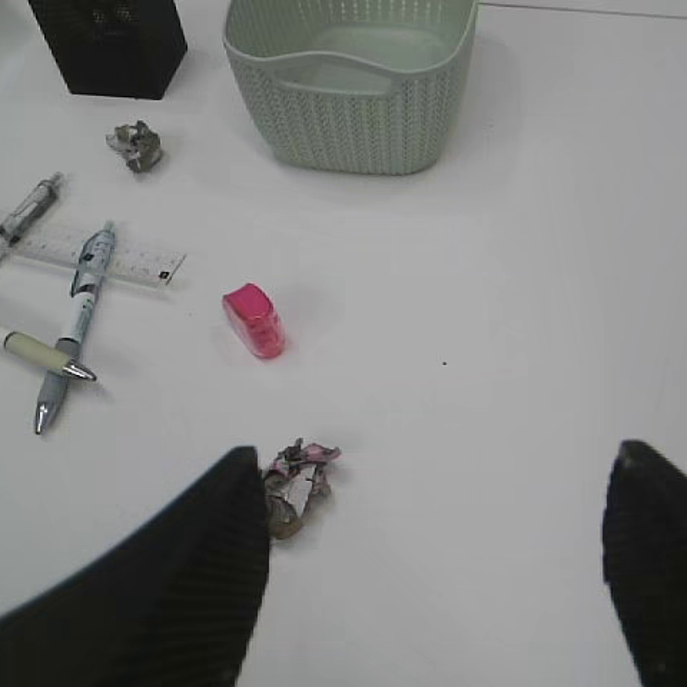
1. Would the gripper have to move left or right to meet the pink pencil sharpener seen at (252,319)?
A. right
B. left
B. left
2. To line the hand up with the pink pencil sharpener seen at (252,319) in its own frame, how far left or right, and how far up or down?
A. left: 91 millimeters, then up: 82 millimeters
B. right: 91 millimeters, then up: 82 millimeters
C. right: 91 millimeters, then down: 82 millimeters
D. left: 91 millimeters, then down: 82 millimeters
D. left: 91 millimeters, then down: 82 millimeters
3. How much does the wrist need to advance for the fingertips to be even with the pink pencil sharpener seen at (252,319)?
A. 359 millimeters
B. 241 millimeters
B. 241 millimeters
